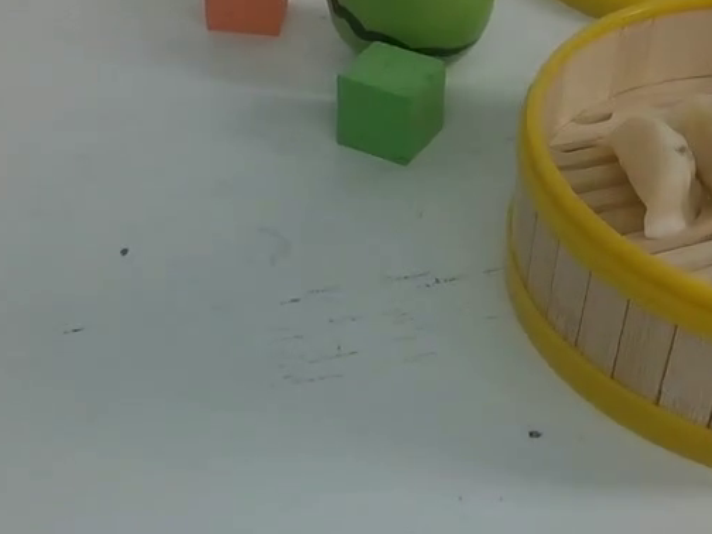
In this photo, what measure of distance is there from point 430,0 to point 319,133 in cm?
7.4

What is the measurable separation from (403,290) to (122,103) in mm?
176

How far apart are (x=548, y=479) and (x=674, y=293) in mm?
73

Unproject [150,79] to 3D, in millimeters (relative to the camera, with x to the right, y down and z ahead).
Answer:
(-94, -85, 598)

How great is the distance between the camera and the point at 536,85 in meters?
0.475

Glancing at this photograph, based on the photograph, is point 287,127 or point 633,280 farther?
point 287,127

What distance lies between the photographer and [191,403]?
17.06 inches

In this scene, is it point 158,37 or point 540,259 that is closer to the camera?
point 540,259

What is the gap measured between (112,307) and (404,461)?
12.9 cm

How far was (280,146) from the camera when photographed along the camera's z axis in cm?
55.7

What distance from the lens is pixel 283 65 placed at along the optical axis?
0.610 metres

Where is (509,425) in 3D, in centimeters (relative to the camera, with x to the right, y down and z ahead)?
(5.2, 5.4, 42.7)

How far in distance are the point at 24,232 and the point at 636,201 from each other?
0.236 m

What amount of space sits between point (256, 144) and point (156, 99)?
0.058 metres

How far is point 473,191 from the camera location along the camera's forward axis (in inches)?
21.01

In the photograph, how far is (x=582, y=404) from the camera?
0.435 metres

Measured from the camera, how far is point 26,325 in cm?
46.3

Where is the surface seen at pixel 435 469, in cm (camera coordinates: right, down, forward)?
(2.6, 6.6, 41.1)

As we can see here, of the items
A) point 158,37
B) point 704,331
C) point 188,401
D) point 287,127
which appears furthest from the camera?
point 158,37

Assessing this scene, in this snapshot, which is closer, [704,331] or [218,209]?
[704,331]

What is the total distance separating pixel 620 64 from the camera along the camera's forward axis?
1.722 feet

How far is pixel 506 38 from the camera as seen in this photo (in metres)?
0.634

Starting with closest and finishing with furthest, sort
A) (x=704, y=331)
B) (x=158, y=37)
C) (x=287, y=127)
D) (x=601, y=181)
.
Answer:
(x=704, y=331) < (x=601, y=181) < (x=287, y=127) < (x=158, y=37)
